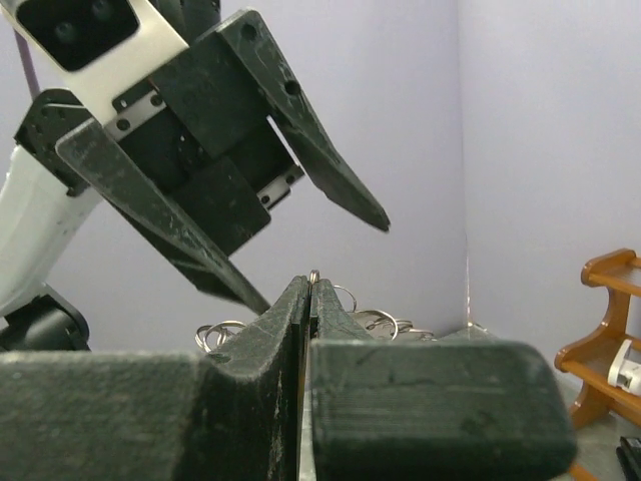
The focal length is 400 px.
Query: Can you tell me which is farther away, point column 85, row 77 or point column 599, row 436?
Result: Point column 599, row 436
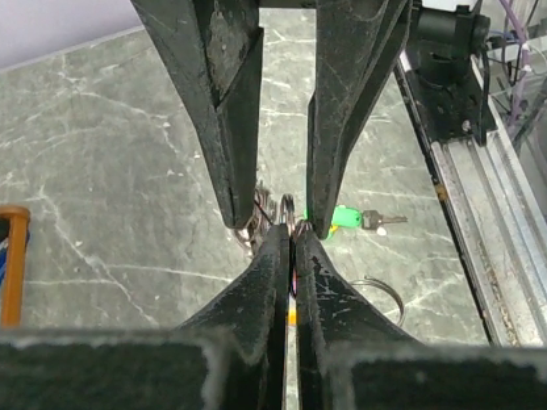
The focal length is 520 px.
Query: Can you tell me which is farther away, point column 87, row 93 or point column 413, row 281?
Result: Point column 87, row 93
